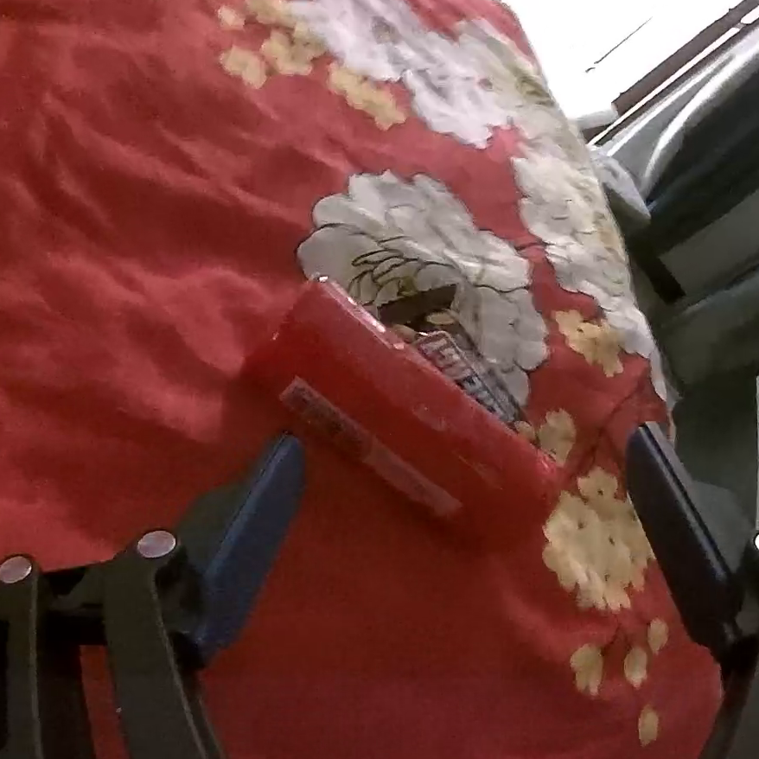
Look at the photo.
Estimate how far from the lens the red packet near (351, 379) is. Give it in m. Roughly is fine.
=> around 0.13 metres
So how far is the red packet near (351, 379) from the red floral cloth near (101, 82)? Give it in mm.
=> around 126 millimetres
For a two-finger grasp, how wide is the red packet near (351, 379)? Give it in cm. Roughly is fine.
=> around 3 centimetres
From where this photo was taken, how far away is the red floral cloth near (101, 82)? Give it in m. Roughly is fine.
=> around 0.13 metres
